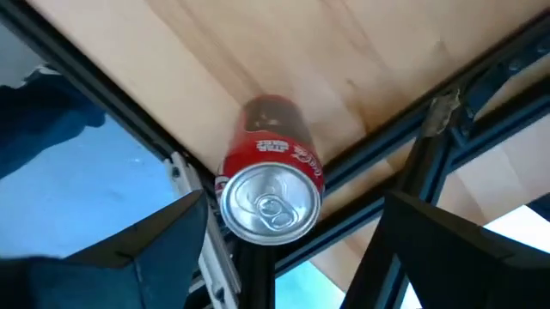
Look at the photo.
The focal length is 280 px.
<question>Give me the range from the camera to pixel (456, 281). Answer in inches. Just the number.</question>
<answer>2.9</answer>
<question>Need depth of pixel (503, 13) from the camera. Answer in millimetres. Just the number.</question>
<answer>213</answer>
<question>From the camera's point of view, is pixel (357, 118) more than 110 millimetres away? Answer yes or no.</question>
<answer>Yes.</answer>
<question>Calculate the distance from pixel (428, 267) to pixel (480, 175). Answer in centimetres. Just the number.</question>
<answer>24.0</answer>
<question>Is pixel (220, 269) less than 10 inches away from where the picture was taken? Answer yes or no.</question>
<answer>Yes.</answer>
